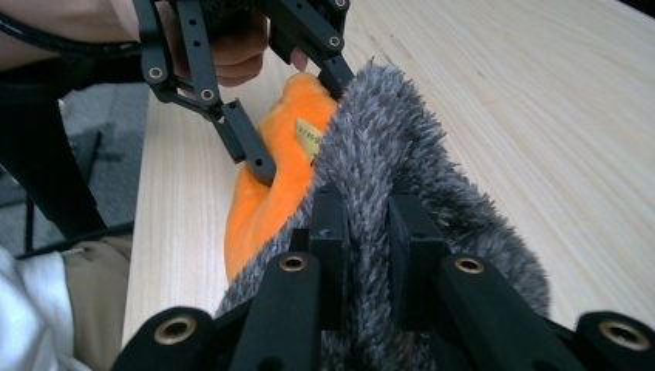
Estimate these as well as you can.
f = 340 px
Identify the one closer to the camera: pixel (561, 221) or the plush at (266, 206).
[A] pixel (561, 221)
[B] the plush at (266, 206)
B
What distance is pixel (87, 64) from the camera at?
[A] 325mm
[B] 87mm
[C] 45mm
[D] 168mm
A
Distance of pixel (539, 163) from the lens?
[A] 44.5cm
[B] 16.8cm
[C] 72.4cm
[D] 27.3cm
D
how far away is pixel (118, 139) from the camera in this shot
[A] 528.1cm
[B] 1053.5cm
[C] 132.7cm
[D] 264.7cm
C
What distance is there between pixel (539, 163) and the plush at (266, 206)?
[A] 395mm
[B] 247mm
B
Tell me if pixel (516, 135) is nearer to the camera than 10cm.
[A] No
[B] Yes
A
